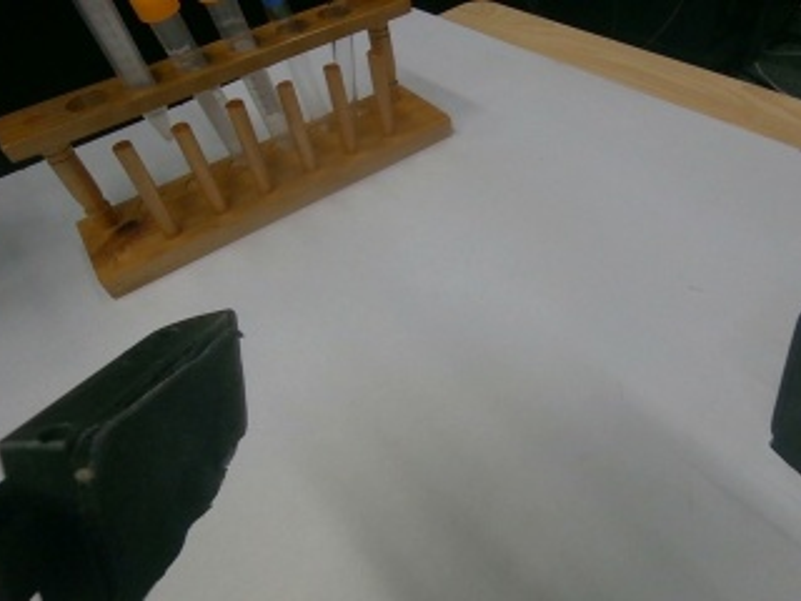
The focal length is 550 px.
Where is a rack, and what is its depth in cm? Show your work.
Location: (188, 214)
Opposite edges: (202, 69), (260, 227)
Size in the image = √((260 - 202)² + (227 - 69)²) = 168 px
Real size ≈ 9.2 cm
Depth = focal length × real size / size in the image = 550 × 9.2 / 168 = 30.1 cm
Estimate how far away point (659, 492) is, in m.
0.209
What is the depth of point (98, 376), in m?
0.067
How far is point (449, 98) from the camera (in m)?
0.423
